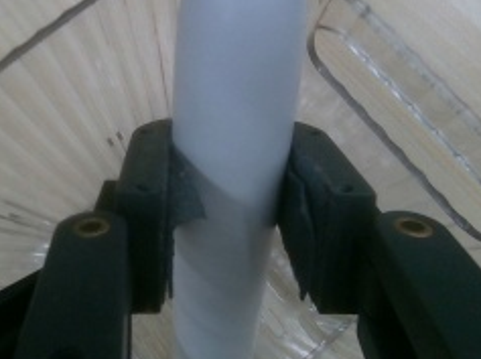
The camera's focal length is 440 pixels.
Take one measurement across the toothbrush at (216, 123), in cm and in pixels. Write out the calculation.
True size ~ 2.3 cm
Opposite edges: (173, 121), (291, 129)
Size in the image = sqrt((291 - 173)**2 + (129 - 121)**2) = 118 px
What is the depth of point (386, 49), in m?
0.206
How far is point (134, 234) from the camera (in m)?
0.073
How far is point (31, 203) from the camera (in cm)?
18.4
